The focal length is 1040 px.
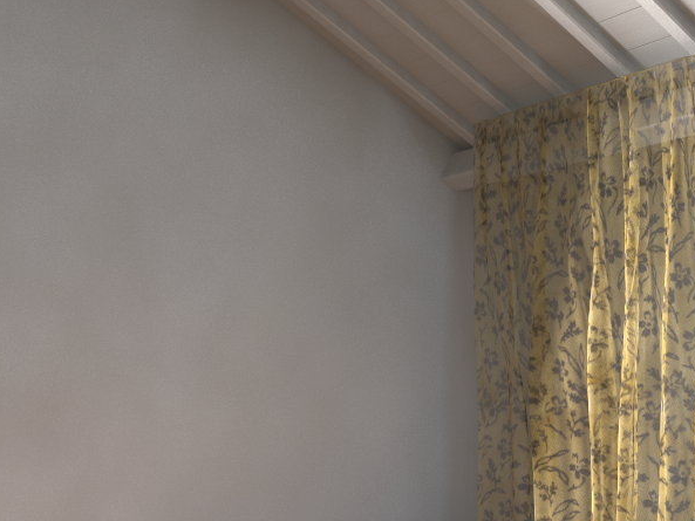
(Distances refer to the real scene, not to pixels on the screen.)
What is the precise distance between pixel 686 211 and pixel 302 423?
9.33m

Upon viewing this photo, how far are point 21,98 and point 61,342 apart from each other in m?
1.15

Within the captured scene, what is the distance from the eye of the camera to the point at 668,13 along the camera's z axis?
14.3 feet

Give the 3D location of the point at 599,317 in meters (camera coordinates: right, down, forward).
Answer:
(5.59, 1.28, 22.89)

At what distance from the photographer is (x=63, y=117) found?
16.4ft

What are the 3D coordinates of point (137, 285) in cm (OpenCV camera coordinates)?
(-102, 12, 510)

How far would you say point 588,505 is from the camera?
1459 centimetres

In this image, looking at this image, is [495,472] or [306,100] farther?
[495,472]

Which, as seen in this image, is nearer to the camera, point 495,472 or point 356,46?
point 356,46

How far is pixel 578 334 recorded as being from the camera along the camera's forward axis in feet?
47.6

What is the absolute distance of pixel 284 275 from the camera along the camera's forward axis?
552 cm

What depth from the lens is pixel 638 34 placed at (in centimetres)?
464

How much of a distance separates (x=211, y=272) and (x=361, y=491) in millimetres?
1467

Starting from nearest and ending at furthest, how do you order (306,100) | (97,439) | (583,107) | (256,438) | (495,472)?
(97,439), (256,438), (306,100), (583,107), (495,472)

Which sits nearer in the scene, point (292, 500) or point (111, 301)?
point (111, 301)

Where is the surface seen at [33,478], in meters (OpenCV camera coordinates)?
(-1.43, 0.99, 4.75)

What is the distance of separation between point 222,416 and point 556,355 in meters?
10.8

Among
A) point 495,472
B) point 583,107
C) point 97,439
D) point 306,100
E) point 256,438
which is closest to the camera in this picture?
point 97,439

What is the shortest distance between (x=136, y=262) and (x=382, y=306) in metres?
1.45

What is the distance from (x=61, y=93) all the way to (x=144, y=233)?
0.77 meters

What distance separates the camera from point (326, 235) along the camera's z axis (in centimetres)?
569

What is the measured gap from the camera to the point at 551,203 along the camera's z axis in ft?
51.6

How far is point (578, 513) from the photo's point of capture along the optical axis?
1448 cm
